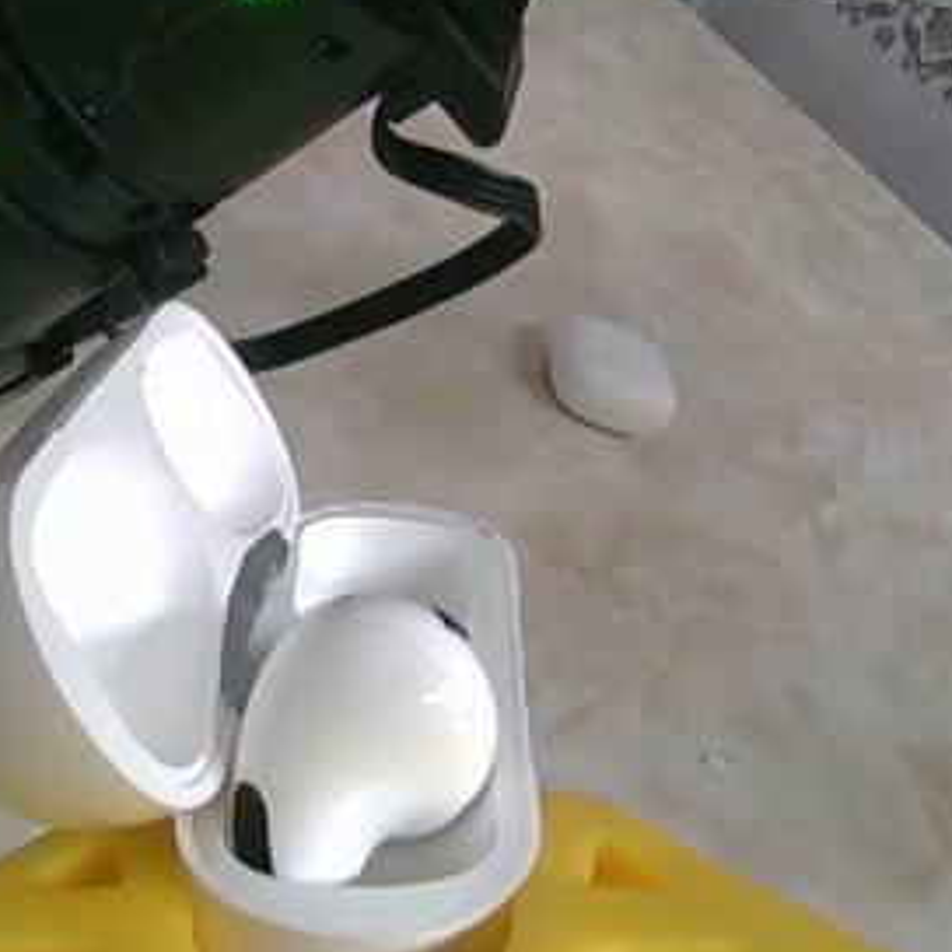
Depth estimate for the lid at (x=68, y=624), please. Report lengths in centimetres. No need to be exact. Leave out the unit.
8

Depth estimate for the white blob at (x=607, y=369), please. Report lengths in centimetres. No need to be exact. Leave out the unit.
47

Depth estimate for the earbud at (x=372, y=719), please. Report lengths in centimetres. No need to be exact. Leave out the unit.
8

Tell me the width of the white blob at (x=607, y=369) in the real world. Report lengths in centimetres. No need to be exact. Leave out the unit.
5

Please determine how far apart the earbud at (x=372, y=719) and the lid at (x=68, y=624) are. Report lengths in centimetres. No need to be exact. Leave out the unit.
2

